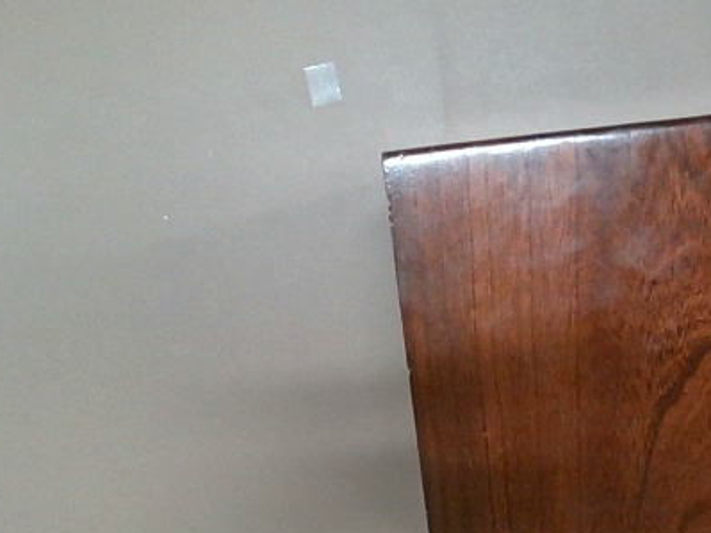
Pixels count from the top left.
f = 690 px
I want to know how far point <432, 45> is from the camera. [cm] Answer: 54.1 cm
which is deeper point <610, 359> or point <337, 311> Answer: point <337, 311>
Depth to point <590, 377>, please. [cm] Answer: 34.3 cm
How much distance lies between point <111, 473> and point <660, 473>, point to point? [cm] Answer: 46.3 cm
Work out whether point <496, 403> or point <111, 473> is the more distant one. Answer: point <111, 473>
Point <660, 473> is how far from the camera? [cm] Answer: 34.2 cm
